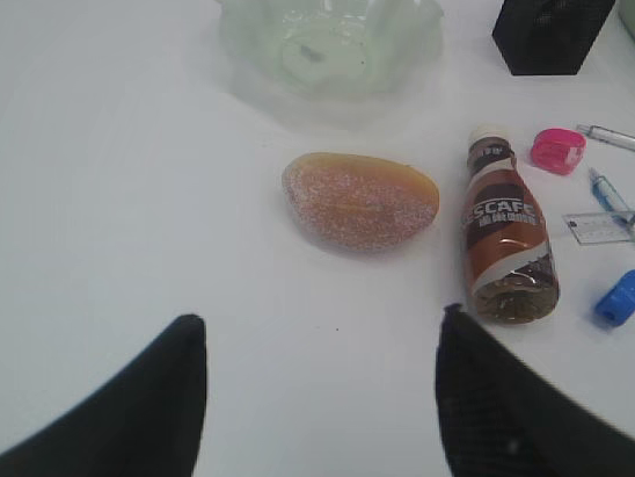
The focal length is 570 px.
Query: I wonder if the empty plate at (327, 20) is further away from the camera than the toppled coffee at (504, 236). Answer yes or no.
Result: Yes
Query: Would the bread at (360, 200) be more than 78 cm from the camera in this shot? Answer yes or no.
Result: No
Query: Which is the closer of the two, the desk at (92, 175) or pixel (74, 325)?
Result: Pixel (74, 325), I think.
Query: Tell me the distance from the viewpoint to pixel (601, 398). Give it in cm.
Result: I'd estimate 38.5 cm.
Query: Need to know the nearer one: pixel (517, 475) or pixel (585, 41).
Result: Pixel (517, 475) is closer to the camera.
